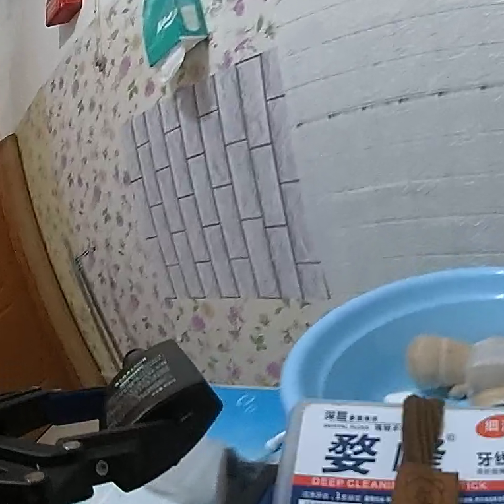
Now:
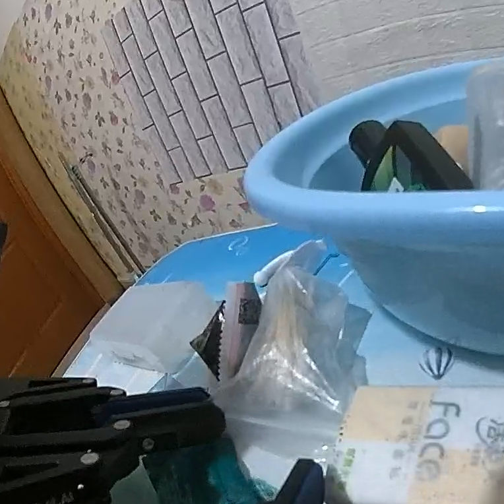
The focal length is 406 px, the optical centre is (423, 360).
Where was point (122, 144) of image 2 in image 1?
[124, 247]
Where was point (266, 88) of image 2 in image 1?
[265, 227]
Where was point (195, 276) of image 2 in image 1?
hidden
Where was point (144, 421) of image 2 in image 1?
moved
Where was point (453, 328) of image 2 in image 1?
out of view
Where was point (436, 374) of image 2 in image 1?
out of view
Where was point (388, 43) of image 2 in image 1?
[377, 203]
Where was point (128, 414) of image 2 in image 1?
moved
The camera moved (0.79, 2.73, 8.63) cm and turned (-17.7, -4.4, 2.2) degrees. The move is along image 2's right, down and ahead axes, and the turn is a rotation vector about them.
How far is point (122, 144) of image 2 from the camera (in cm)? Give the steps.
Match in image 1: (124, 247)
Lens distortion: too large to triangulate
Estimated depth ≈ 88.1 cm
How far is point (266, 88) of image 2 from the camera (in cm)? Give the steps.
Match in image 1: (265, 227)
Lens distortion: too large to triangulate
Estimated depth ≈ 66.3 cm
